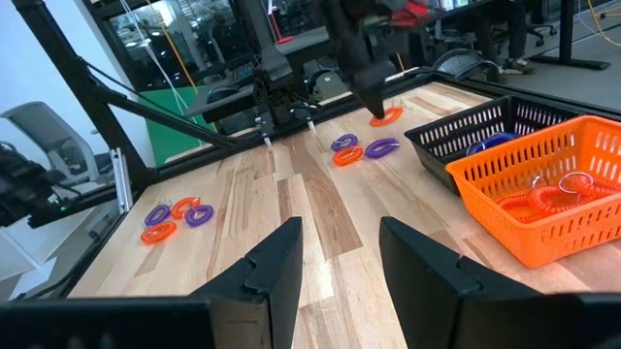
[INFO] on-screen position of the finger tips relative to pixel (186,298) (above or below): above
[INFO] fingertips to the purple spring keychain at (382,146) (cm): 42.8
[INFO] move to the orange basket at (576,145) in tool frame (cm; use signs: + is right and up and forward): [25.1, -2.6, 20.9]
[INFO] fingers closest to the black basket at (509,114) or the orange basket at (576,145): orange basket
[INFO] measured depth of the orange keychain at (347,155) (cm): 52.8
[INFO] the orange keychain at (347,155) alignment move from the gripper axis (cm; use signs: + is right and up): [4.2, -9.8]
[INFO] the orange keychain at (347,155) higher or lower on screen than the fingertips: higher
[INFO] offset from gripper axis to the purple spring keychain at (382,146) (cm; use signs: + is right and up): [9.8, -8.2]
